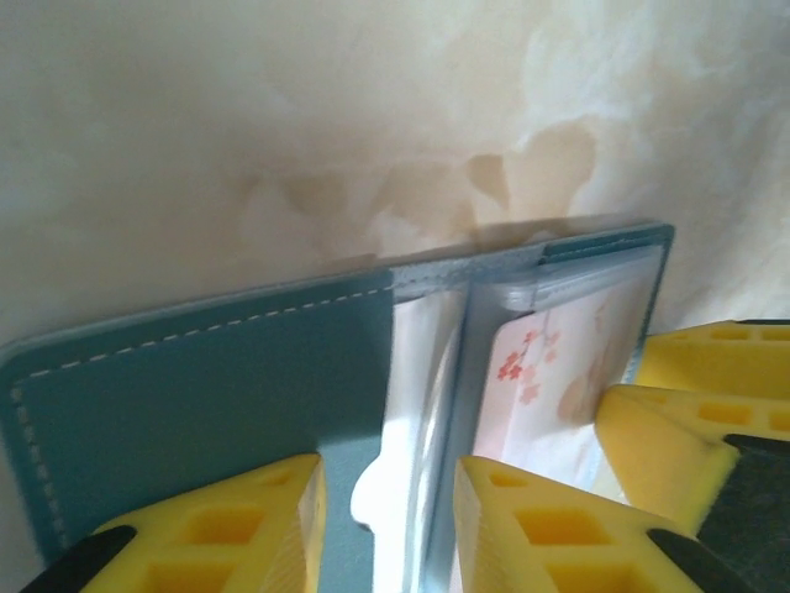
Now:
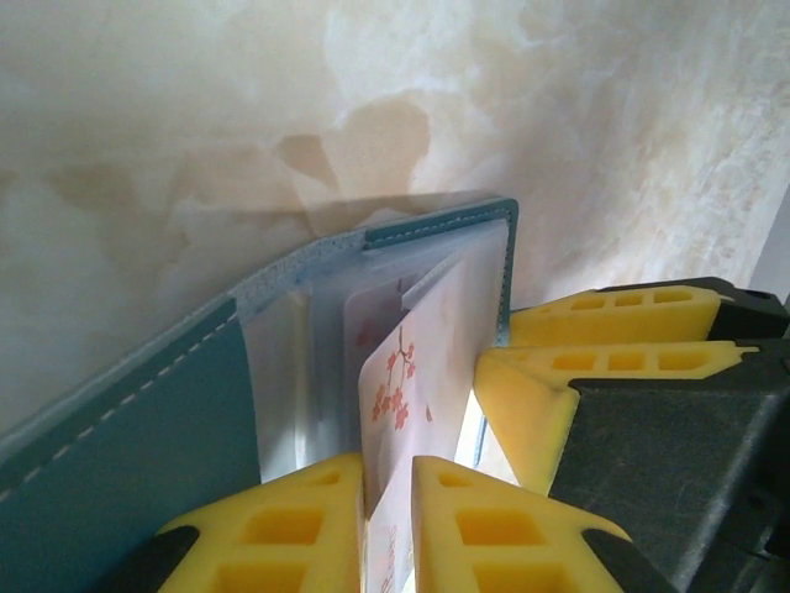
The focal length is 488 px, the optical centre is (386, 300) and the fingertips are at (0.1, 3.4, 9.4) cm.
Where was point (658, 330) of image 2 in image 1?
out of view
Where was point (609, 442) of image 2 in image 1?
[770, 512]
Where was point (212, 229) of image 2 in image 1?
[401, 239]
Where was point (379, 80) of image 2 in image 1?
[562, 104]
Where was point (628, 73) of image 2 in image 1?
[789, 103]
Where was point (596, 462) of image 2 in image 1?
[751, 531]
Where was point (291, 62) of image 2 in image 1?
[492, 84]
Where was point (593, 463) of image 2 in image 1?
[746, 532]
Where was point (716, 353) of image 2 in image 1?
out of view
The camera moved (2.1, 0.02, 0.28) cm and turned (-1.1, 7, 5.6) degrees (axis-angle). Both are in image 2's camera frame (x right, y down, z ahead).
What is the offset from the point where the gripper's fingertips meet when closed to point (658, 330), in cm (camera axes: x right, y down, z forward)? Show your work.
In image 1: out of view, so can't triangulate
Depth ~ 14.0 cm
Right of the camera = (x - centre x) * depth / focal length = (658 - 386) * 14.0 / 488 = 7.8 cm
Down from the camera = (y - centre y) * depth / focal length = (330 - 300) * 14.0 / 488 = 0.9 cm
Offset = (right, down, depth) - fingertips = (7.8, 0.9, 14.0) - (0.1, 3.4, 9.4) = (7.7, -2.5, 4.6) cm
Between the fingers? no
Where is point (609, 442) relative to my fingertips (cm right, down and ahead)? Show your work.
In image 1: (770, 512)
Lens distortion: small
Without the rotation = (770, 512) rotated by (1.1, -7, -5.6) degrees = (695, 452)
Shift in x = 695 - 609 = 86 px
Pixels from centre = 695 - 386 = 309 px
Depth = (focal length * move right - pixels from centre * move ahead) / shift = (488 * 2.1 - 309 * 0.28) / 86 = (1024.8 - 86.52) / 86 = 938.28 / 86 = 10.9 cm
Right of the camera = (x - centre x) * depth / focal length = (609 - 386) * 10.9 / 488 = 5.0 cm
Down from the camera = (y - centre y) * depth / focal length = (442 - 300) * 10.9 / 488 = 3.2 cm
Offset = (right, down, depth) - fingertips = (5.0, 3.2, 10.9) - (0.1, 3.4, 9.4) = (4.9, -0.2, 1.5) cm
Between the fingers? no
